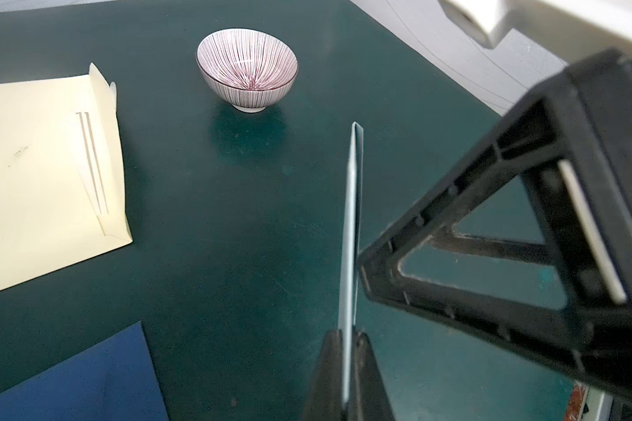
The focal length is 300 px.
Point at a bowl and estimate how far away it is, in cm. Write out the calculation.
Location: (248, 63)
Edge pixels: (207, 36), (285, 94)
Apparent span = sqrt((285 - 207)^2 + (94 - 36)^2) = 97 px
Actual span: about 11.6 cm
Distance = focal length * actual span / apparent span = 300 * 11.6 / 97 = 35.9 cm
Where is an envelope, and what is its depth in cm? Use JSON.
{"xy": [34, 180], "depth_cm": 26.0}
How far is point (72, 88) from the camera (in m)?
0.326
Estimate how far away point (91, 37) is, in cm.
38.1
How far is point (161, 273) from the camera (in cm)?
24.4
